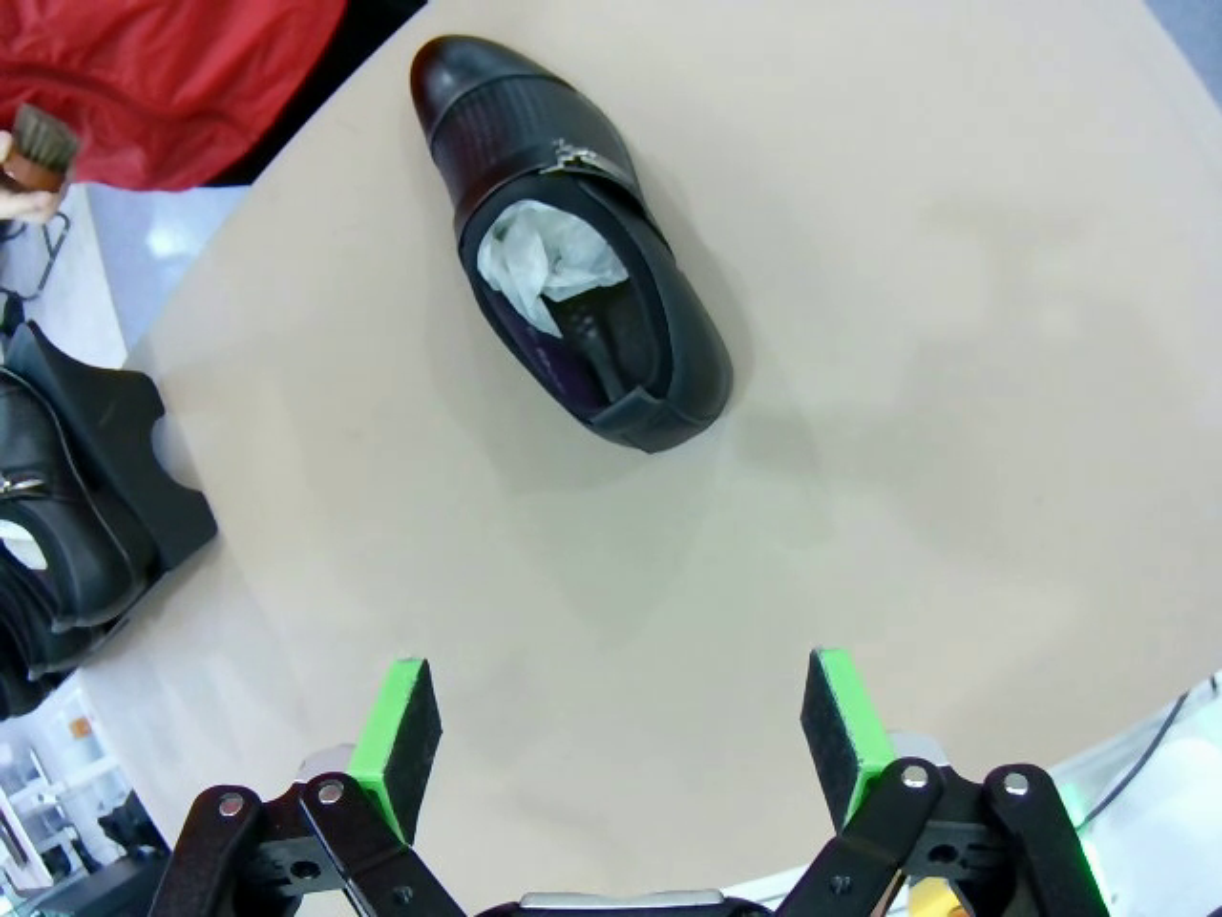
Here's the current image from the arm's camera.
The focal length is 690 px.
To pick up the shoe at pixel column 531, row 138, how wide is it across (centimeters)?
8.5
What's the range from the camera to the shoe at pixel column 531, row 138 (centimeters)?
29.3
